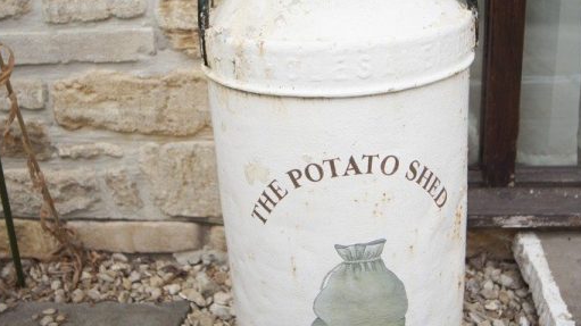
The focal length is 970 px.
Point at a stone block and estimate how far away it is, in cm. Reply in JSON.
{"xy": [133, 102], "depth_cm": 170.6}
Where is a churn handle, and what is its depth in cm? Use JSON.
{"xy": [204, 7], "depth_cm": 127.3}
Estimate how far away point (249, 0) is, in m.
1.245
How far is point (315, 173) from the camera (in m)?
1.230
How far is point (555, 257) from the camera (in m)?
1.700
